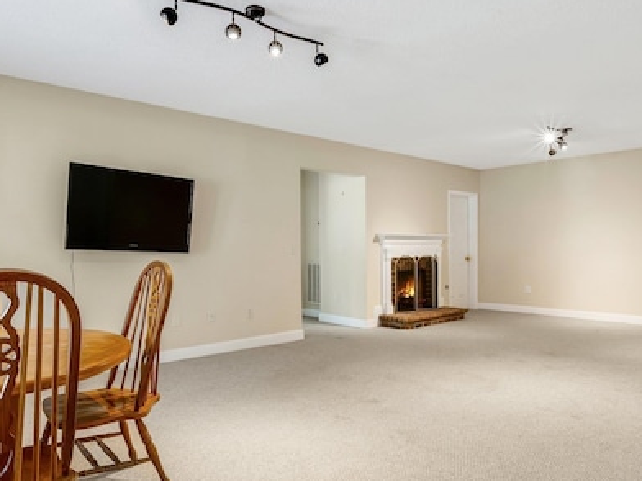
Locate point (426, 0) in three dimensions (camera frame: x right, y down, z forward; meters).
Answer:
(0.55, -1.26, 2.64)

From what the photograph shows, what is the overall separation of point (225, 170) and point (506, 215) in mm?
5077

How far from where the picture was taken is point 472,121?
17.1 feet

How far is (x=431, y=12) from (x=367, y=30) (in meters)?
0.39

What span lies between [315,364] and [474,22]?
299cm

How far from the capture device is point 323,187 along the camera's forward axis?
7105 millimetres

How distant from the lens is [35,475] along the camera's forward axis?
3.92ft

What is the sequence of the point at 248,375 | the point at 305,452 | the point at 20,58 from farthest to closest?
the point at 248,375, the point at 20,58, the point at 305,452

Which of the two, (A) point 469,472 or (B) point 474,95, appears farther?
(B) point 474,95

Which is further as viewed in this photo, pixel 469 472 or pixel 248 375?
pixel 248 375

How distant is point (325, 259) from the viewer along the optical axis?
7067mm

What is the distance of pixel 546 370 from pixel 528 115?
247cm

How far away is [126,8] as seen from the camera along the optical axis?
2643mm

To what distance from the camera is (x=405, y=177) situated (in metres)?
7.08

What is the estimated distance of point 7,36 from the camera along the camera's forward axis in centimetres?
295

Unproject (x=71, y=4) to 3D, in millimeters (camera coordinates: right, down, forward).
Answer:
(-1337, -1262, 2573)

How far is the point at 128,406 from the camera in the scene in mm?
1932

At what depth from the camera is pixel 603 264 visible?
7.06m

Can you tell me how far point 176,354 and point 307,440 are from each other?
2211 mm

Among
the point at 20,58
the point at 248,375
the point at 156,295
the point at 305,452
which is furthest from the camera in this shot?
the point at 248,375

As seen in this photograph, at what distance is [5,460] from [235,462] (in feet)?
4.48

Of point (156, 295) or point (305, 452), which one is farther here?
point (305, 452)

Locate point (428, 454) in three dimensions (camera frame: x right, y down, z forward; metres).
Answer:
(0.55, 1.10, 2.51)
